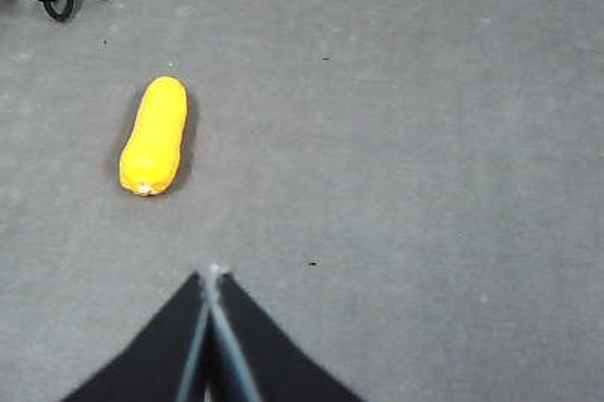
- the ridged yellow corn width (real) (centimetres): 4
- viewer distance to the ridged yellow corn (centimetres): 53
